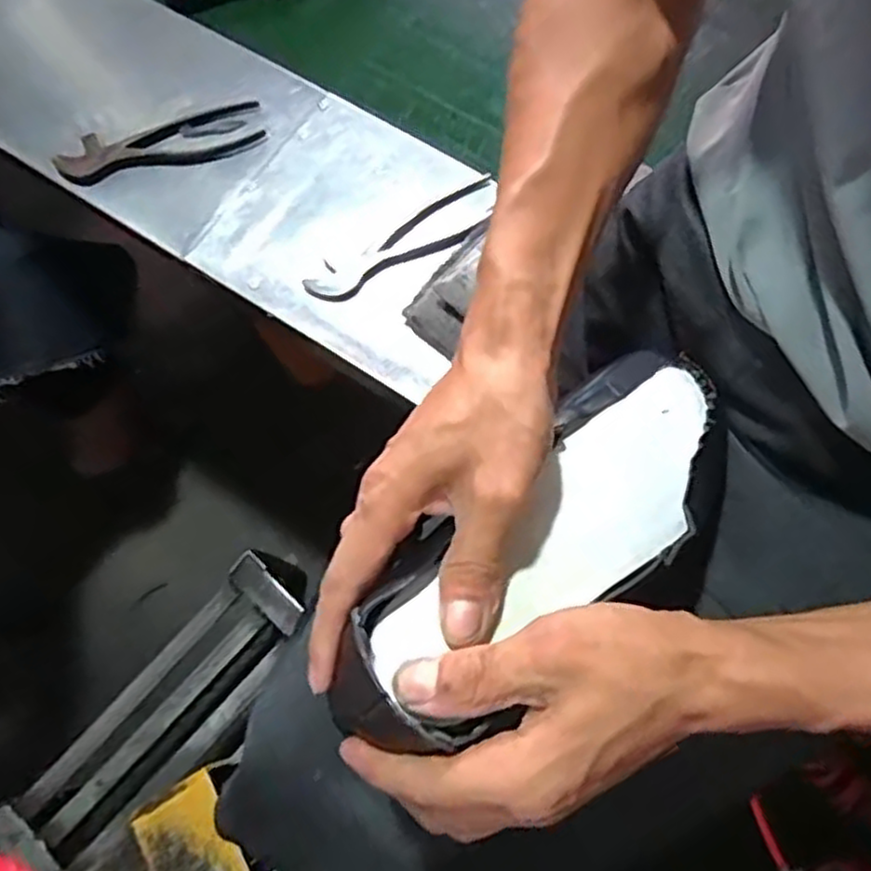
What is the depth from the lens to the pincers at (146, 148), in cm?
70.4
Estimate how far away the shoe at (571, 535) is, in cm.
37.7
